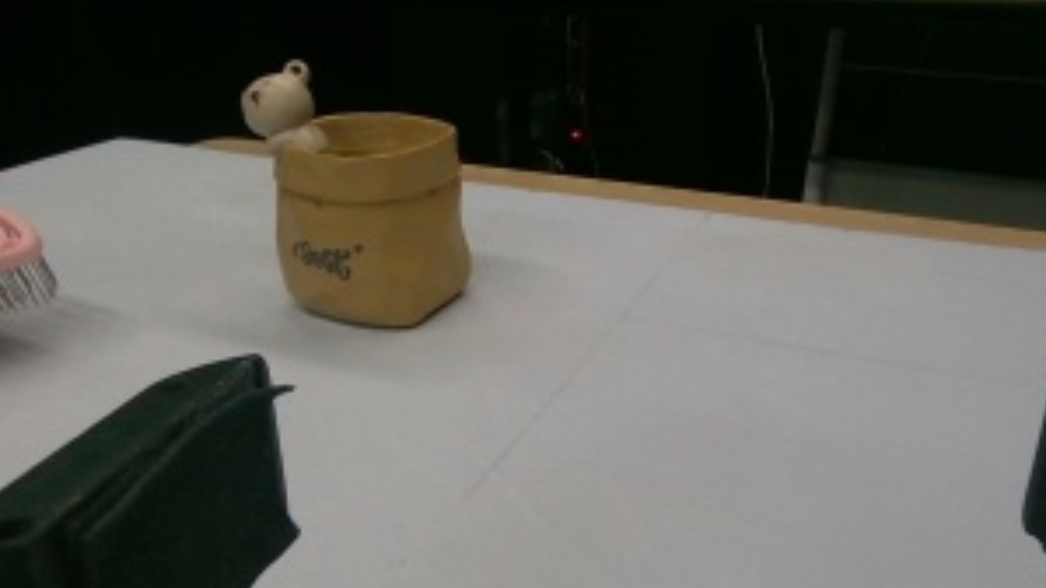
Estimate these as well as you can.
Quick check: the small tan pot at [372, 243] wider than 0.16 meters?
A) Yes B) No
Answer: B
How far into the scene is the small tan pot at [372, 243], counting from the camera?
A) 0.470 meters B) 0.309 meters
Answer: B
